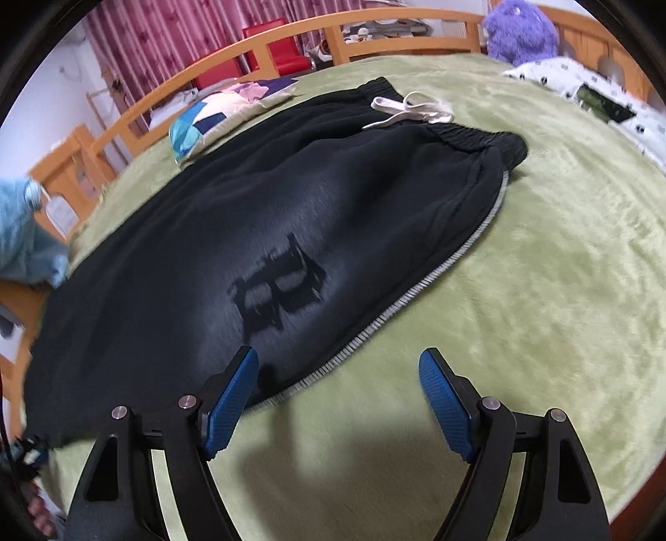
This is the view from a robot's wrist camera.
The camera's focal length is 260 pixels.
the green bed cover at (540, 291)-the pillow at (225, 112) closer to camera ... green bed cover
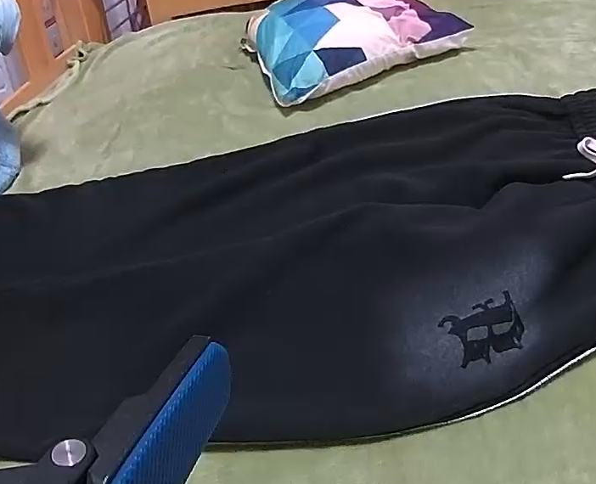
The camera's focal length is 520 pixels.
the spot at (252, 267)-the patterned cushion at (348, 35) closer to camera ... spot at (252, 267)
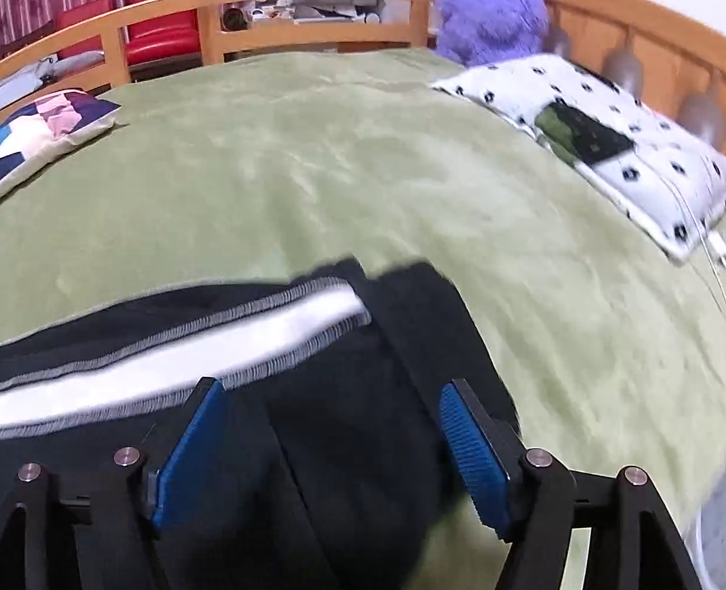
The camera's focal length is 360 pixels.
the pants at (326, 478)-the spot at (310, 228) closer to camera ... pants at (326, 478)
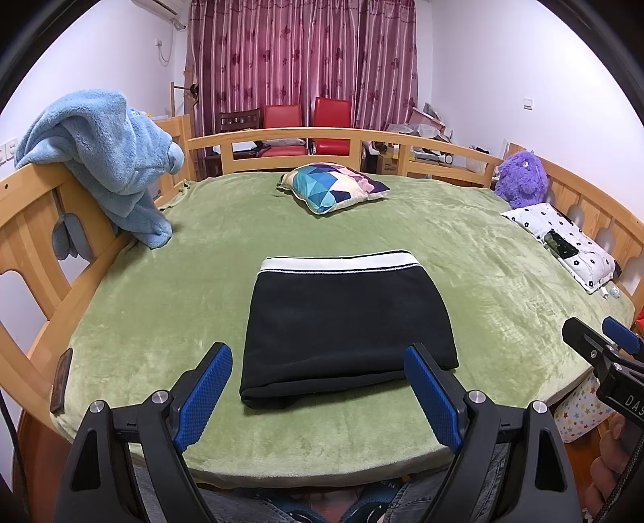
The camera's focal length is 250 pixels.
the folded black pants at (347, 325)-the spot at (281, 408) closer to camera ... spot at (281, 408)
